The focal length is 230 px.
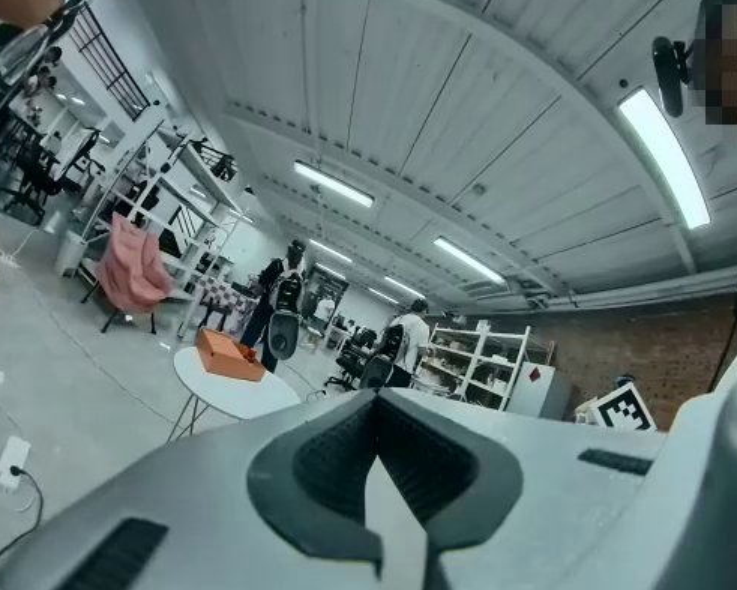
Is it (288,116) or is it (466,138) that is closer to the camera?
(466,138)

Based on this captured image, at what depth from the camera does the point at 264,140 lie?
3.095m

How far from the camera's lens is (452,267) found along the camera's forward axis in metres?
4.515

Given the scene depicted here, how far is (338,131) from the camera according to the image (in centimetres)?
235.2

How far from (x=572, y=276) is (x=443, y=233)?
2.162 meters

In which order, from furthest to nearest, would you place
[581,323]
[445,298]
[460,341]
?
[445,298] → [460,341] → [581,323]

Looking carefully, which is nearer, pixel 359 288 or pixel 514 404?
pixel 514 404

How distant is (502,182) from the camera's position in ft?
6.629

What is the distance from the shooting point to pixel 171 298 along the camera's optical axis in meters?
3.158

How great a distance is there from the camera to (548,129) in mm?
1245

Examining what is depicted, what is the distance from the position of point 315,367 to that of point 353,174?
11.237ft

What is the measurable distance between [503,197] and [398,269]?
3.268 m

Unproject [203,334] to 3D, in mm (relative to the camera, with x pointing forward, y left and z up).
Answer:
(832, 687, -172)

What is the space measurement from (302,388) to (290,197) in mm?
3790

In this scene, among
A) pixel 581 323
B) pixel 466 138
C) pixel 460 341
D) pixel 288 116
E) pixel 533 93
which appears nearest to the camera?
pixel 533 93

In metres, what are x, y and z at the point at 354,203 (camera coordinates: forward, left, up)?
(3.914, 0.249, 1.659)

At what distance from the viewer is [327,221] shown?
15.354 ft

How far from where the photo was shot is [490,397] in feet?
12.089

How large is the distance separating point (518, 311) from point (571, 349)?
1443 millimetres

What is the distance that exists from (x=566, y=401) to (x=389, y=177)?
3.875 metres

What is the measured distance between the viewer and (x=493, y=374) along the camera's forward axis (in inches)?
145.61

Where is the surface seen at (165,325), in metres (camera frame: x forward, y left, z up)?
(2.209, 2.419, -0.398)

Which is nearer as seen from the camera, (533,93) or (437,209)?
(533,93)
